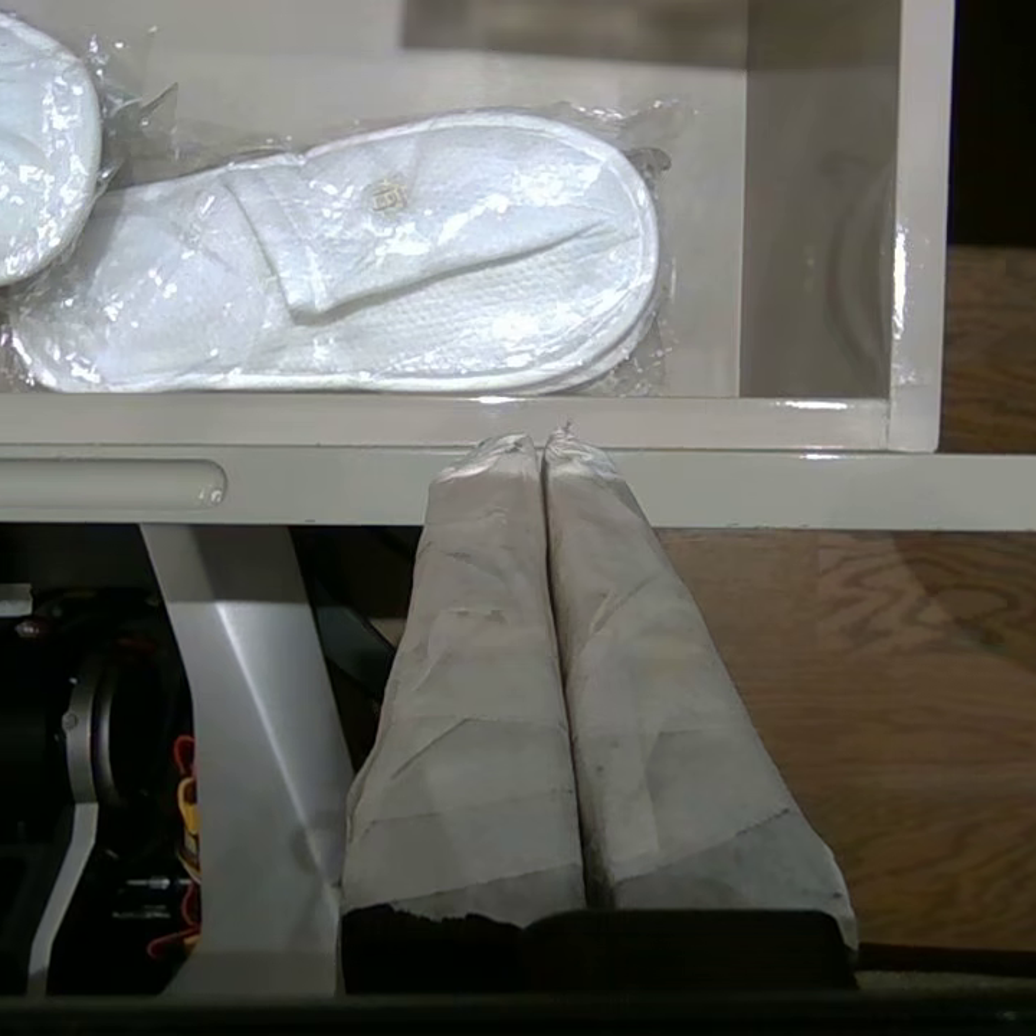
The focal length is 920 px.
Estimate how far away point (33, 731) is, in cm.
59.9
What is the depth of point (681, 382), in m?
0.399
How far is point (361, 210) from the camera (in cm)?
36.4
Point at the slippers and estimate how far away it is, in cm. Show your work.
Pixel: (338, 259)
Endpoints: (74, 251), (660, 253)
Size in pixels = √((660 - 74)² + (253 - 251)²) = 586 px
Physical size ≈ 23.4 cm
Depth = focal length × physical size / size in pixels = 920 × 23.4 / 586 = 36.7 cm
